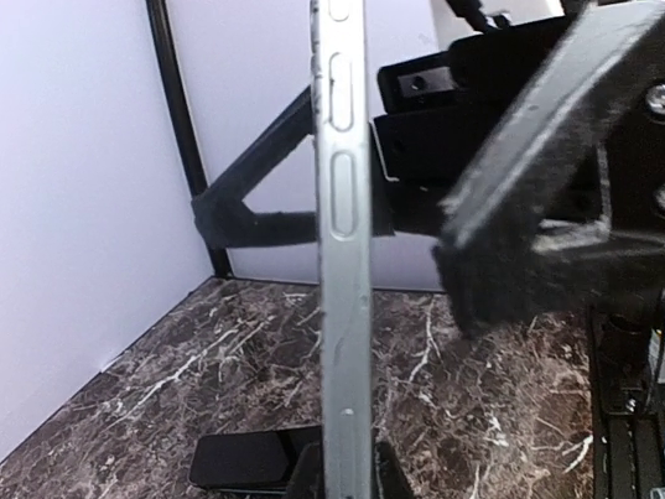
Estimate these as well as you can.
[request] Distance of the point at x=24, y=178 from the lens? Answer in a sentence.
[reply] Measured from the camera, the point at x=24, y=178 is 20.5 inches away.
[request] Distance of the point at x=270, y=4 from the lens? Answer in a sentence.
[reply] Measured from the camera, the point at x=270, y=4 is 24.9 inches away.
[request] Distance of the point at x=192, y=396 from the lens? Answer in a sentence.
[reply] Measured from the camera, the point at x=192, y=396 is 21.4 inches away.
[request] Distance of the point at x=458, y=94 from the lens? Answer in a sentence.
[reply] Measured from the camera, the point at x=458, y=94 is 5.1 inches away.
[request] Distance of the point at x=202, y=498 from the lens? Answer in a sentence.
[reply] Measured from the camera, the point at x=202, y=498 is 15.3 inches away.
